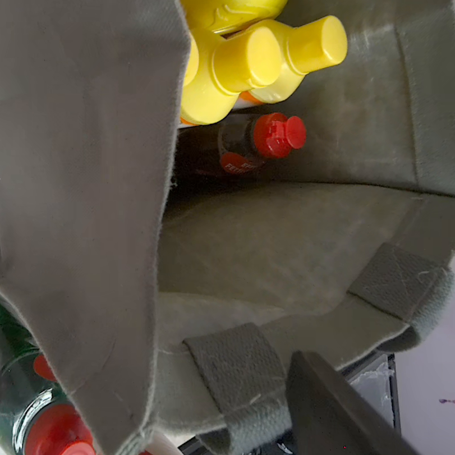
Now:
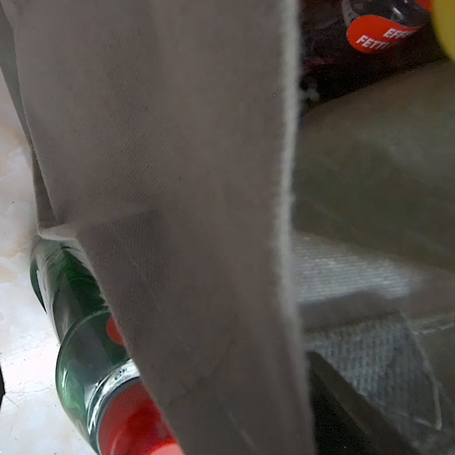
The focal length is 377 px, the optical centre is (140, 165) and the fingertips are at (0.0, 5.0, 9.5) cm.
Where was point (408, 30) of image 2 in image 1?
[255, 165]
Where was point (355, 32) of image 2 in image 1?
[225, 161]
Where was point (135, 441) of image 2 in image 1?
[54, 444]
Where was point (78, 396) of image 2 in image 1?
[9, 421]
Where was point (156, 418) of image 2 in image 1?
[69, 428]
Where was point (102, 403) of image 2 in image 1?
[28, 422]
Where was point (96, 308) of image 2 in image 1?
[25, 350]
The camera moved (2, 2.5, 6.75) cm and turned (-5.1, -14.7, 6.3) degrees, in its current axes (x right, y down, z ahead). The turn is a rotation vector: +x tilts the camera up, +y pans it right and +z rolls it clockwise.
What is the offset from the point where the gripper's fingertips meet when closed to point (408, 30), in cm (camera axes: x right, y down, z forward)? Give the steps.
Match in image 1: (255, 165)
Lens distortion: small, but non-square pixels can throw off triangulation
Estimated depth ≈ 18.8 cm
Right of the camera ≈ 13.4 cm
Down from the camera ≈ -6.3 cm
Offset = (right, down, depth) − fingertips = (13.4, -6.3, 18.8) − (0.0, 5.0, 9.5) = (13.4, -11.3, 9.3) cm
Between the fingers? no
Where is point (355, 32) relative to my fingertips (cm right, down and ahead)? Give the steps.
Match in image 1: (225, 161)
Lens distortion: small, but non-square pixels can throw off triangulation
Estimated depth ≈ 19.9 cm
Right of the camera ≈ 11.4 cm
Down from the camera ≈ -6.6 cm
Offset = (right, down, depth) − fingertips = (11.4, -6.6, 19.9) − (0.0, 5.0, 9.5) = (11.4, -11.6, 10.4) cm
Between the fingers? no
